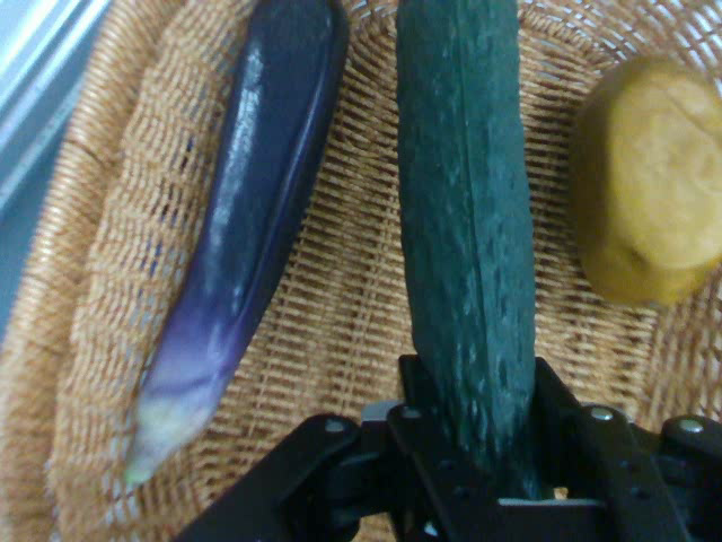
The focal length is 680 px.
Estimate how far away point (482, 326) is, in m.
0.149
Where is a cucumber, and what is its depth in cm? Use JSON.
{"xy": [465, 185], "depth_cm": 15.2}
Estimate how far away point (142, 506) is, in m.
0.255
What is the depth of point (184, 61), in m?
0.263
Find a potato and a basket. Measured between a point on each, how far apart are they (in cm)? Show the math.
Potato: at (645, 166), depth ~ 22.9 cm
Basket: at (108, 259), depth ~ 24.6 cm
Difference in the image plane ~ 18.8 cm
Depth difference = 24.6 - 22.9 = 1.7 cm
Distance = sqrt(difference in the image plane**2 + depth difference**2) = sqrt(18.8**2 + 1.7**2) = 18.9 cm
